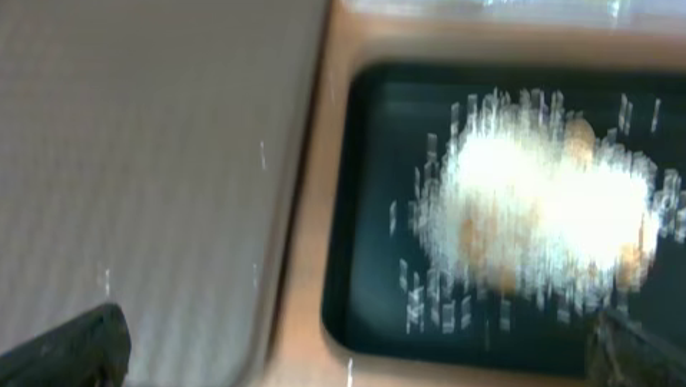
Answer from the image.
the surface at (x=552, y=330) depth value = 0.261 m
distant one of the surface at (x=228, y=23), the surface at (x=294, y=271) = the surface at (x=228, y=23)
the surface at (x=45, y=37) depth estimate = 0.371 m
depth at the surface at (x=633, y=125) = 0.297 m
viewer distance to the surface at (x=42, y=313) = 0.293 m
